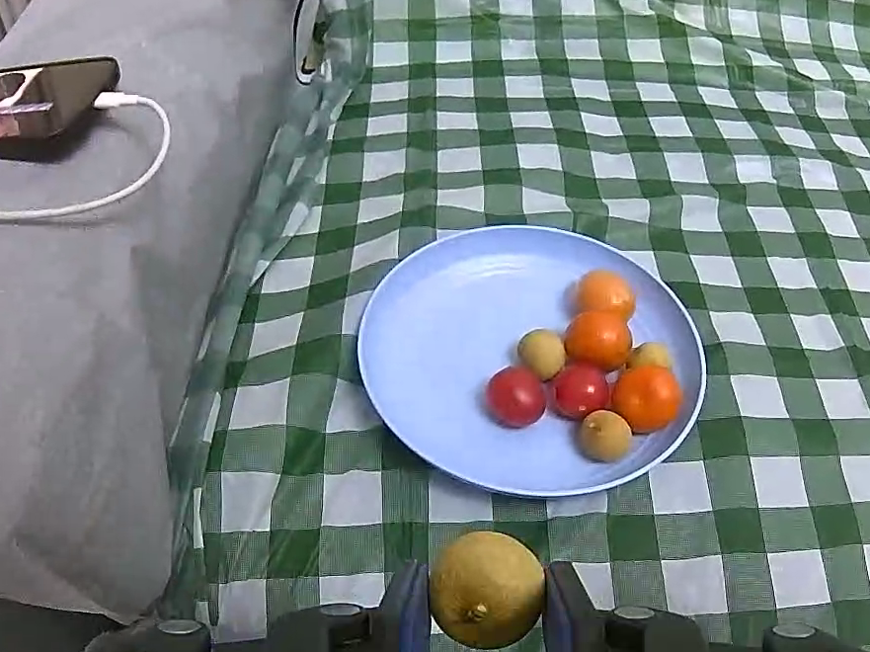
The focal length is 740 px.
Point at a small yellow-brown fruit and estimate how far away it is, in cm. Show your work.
Position in the image: (486, 589)
Opposite edges: (487, 531), (487, 650)
Span in the image = 650 - 531 = 119 px
True span ~ 2.2 cm
Distance = focal length * true span / span in the image = 740 * 2.2 / 119 = 13.7 cm
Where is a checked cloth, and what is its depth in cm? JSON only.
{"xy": [856, 137], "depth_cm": 59.9}
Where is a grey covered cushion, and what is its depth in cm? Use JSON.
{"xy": [17, 295], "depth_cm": 26.1}
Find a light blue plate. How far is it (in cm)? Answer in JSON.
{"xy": [441, 305], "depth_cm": 44.3}
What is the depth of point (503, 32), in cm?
64.0
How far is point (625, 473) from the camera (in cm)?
37.6
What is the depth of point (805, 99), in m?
0.623
